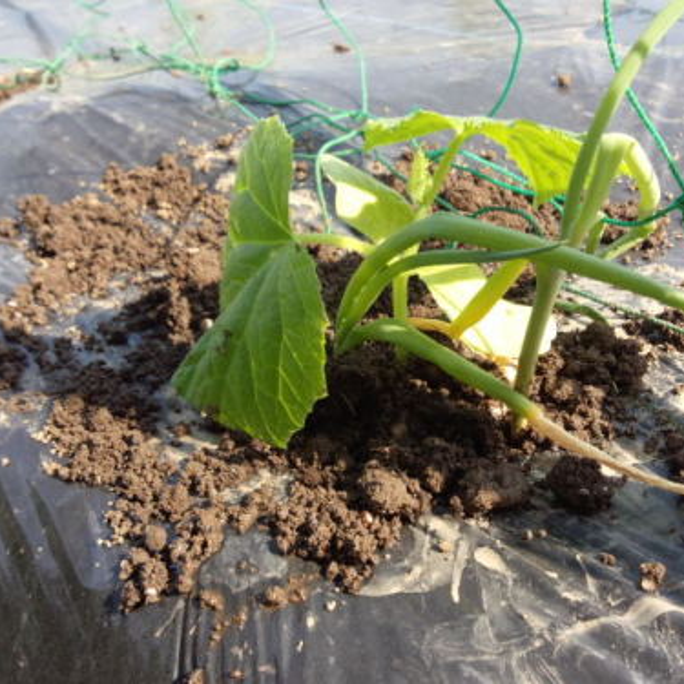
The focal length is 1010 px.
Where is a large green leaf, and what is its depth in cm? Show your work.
Location: (263, 309)
Opposite edges: (256, 436), (270, 119)
Apparent size = sqrt((270 - 256)^2 + (436 - 119)^2) = 317 px
True size: about 8.2 cm
Distance from the camera = focal length * true size / apparent size = 1010 * 8.2 / 317 = 26.1 cm
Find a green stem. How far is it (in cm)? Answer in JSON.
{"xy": [513, 250], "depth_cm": 22.9}
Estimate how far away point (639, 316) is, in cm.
32.8
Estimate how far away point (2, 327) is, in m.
0.34
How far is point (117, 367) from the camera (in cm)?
32.6
